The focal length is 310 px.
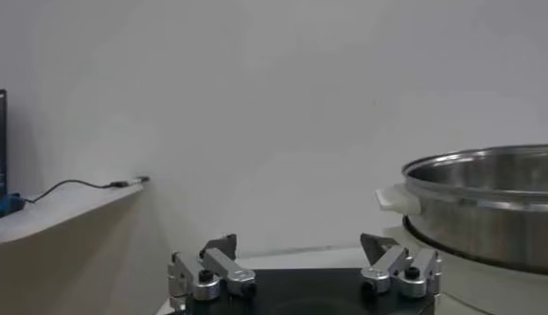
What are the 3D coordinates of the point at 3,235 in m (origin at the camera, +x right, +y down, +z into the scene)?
(-0.383, 0.110, 0.445)

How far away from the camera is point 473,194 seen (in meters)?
0.284

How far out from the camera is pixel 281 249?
74.3cm

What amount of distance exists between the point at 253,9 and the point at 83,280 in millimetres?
801

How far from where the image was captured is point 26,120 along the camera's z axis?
2.609 ft

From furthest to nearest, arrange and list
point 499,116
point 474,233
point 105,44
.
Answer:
1. point 105,44
2. point 499,116
3. point 474,233

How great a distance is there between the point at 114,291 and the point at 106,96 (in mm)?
498

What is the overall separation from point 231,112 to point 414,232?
0.486 metres

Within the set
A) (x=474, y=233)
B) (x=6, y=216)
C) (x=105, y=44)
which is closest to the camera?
(x=474, y=233)

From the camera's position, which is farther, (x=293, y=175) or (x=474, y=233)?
(x=293, y=175)

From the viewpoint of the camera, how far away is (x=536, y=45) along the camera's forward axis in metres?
0.624

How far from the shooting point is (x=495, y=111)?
652 mm

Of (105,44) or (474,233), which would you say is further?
(105,44)

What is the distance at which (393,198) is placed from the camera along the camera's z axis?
0.378 m

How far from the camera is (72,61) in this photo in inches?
30.08

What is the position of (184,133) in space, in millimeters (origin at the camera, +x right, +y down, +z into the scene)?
(-213, -56, 746)

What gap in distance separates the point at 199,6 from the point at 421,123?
1.842ft

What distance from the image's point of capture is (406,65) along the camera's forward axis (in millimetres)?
667

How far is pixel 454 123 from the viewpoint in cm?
66.6

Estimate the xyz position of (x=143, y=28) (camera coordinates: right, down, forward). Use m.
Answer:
(-0.302, -0.297, 0.733)

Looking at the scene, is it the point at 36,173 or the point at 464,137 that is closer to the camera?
the point at 464,137

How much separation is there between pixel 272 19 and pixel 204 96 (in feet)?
0.749

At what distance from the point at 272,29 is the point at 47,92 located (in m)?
0.573
